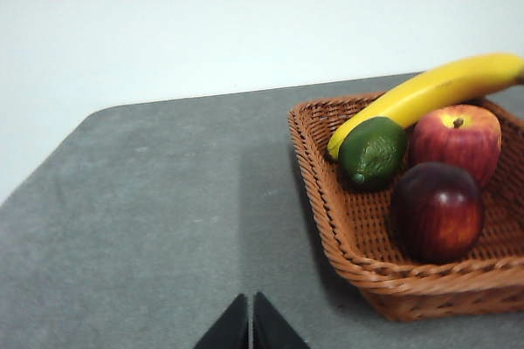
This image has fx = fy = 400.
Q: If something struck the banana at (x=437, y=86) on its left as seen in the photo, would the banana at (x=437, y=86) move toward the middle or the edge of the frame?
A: The edge.
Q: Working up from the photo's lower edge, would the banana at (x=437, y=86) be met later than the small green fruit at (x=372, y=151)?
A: Yes.
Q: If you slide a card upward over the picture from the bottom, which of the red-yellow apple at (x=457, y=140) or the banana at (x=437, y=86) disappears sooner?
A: The red-yellow apple.
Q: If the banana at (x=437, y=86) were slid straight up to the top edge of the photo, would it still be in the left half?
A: No.
